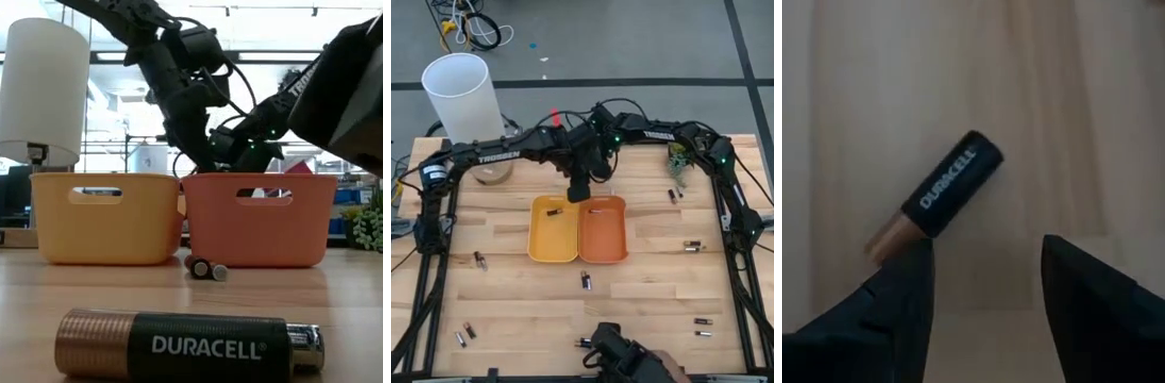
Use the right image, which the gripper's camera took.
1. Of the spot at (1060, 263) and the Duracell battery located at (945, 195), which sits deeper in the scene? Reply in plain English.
Of the spot at (1060, 263) and the Duracell battery located at (945, 195), the more remote from the camera is the Duracell battery located at (945, 195).
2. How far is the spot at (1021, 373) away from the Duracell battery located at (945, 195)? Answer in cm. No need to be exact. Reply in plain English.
A straight line from the spot at (1021, 373) to the Duracell battery located at (945, 195) would be 6cm long.
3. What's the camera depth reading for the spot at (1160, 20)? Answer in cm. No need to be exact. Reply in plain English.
The camera is separated from the spot at (1160, 20) by 14cm.
